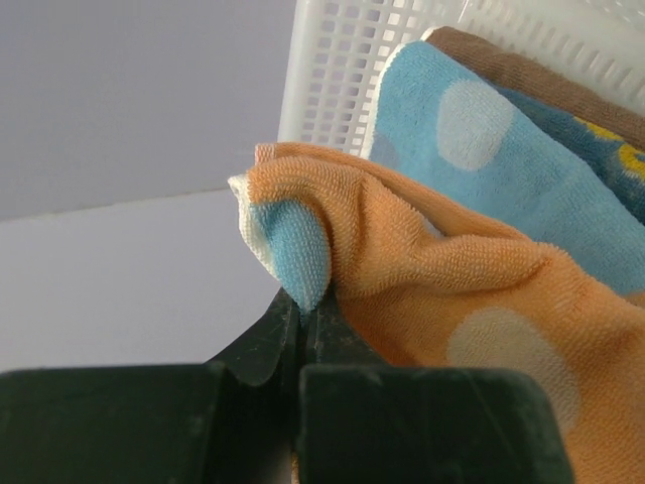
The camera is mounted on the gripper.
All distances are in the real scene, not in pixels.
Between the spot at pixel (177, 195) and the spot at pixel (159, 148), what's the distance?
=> around 5.6 cm
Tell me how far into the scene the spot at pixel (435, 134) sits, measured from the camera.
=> around 21.0 cm
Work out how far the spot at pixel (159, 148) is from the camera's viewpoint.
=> around 33.8 cm
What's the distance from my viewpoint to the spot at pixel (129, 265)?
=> around 32.5 cm
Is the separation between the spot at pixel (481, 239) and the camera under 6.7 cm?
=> no
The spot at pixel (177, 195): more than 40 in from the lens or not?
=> no
